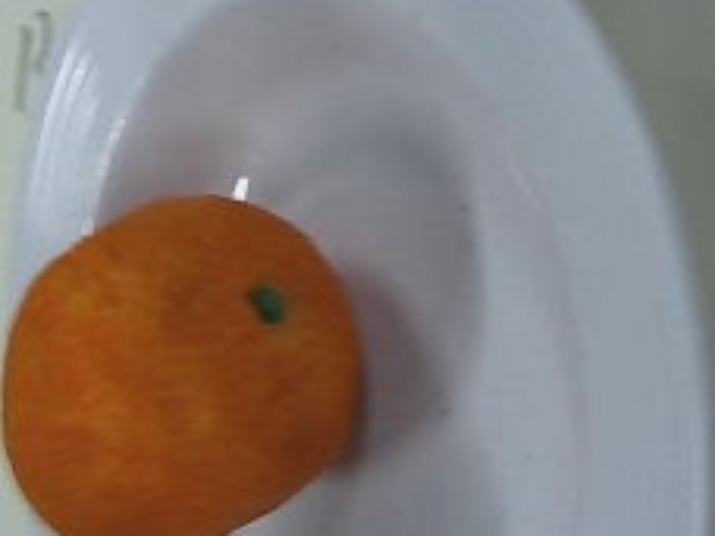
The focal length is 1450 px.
Operator: With respect to the white round plate seen at column 321, row 36, is the orange seen at column 183, row 355 on the right or the left as seen in the photo?
Robot: left
Operator: Would the gripper, opening to 2 inches, be too small for the orange seen at column 183, row 355? Answer yes or no.
Robot: yes
Operator: On screen, must the white round plate seen at column 321, row 36 move down or up to reach the orange seen at column 183, row 355?
Robot: down
